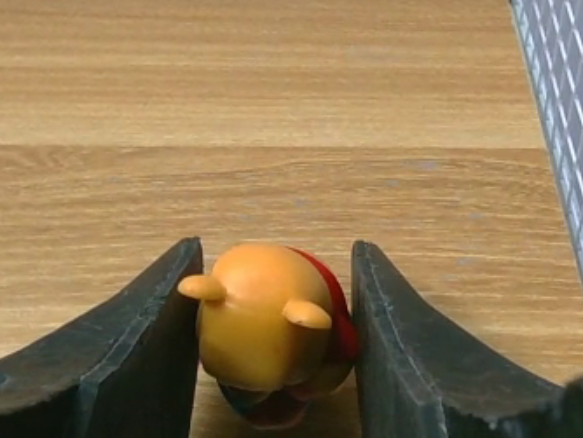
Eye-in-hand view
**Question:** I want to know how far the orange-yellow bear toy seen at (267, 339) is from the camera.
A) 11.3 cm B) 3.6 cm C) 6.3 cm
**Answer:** A

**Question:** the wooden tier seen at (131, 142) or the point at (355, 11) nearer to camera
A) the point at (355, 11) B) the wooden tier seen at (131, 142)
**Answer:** B

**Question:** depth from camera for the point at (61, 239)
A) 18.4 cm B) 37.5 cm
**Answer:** A

